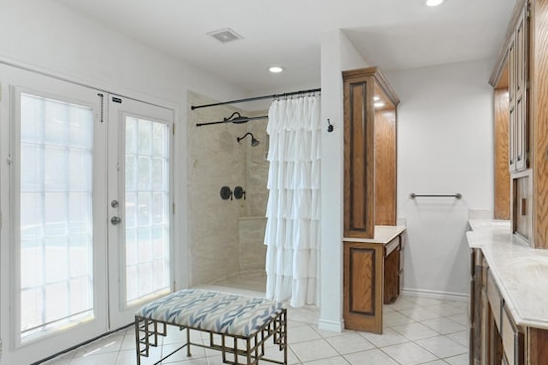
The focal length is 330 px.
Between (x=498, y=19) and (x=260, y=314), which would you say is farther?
(x=498, y=19)

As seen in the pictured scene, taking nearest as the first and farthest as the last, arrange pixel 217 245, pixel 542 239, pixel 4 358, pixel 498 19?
pixel 542 239 < pixel 4 358 < pixel 498 19 < pixel 217 245

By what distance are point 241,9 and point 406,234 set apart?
111 inches

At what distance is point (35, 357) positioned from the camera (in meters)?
2.22

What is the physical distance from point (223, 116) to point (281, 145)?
4.53 feet

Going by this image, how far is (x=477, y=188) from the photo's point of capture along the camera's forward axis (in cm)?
340

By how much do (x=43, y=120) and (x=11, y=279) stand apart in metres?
1.06

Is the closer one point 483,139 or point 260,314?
point 260,314

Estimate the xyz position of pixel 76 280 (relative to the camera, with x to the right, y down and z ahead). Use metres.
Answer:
(-1.47, 0.73, 2.50)

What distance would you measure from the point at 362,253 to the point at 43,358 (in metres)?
2.41

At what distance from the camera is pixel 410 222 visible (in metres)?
3.68

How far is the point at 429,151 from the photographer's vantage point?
3.62 metres

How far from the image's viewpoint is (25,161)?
221 cm

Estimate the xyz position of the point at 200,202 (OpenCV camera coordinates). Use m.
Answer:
(-0.84, 0.23, 3.79)

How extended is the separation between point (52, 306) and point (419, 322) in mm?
2920

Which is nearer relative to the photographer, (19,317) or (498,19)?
(19,317)

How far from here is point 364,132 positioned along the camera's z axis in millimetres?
2717

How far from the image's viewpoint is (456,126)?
3502 mm

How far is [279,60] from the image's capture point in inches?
137

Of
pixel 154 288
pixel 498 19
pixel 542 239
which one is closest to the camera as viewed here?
pixel 542 239

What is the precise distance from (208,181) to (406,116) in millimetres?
2416

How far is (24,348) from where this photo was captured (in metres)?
2.16

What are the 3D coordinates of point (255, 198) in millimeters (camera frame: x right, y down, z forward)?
(-260, 237, 4754)
